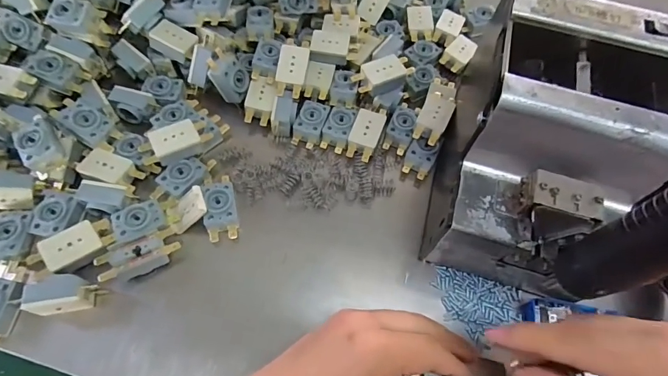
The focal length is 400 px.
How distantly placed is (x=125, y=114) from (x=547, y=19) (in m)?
0.361

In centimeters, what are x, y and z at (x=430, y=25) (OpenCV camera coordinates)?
(10.6, -17.8, 43.7)

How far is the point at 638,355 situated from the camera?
0.596ft

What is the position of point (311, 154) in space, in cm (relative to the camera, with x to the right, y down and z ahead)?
(-2.1, -3.1, 37.5)

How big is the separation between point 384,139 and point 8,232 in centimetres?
31.8

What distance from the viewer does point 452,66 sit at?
1.389 feet

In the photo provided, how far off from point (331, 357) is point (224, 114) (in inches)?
10.31

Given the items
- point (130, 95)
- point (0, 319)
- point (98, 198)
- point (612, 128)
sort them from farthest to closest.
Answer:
point (130, 95)
point (98, 198)
point (0, 319)
point (612, 128)

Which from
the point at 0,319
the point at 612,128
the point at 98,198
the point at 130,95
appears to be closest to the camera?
the point at 612,128

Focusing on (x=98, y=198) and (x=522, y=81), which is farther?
(x=98, y=198)

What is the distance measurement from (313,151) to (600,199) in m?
0.229

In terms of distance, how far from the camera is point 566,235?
261mm

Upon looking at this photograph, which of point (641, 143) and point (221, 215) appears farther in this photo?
point (221, 215)

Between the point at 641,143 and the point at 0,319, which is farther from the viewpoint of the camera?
the point at 0,319

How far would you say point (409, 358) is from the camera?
0.234 meters

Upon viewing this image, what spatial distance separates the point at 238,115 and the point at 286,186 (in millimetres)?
97

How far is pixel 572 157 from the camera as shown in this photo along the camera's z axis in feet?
0.863

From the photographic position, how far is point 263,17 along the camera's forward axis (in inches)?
15.79

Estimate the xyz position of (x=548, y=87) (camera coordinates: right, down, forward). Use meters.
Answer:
(0.131, -0.061, 0.243)

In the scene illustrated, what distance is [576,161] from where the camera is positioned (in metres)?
0.265

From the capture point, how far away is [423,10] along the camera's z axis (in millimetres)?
442

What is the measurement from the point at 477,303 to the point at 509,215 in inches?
3.50

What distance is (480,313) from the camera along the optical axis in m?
0.316
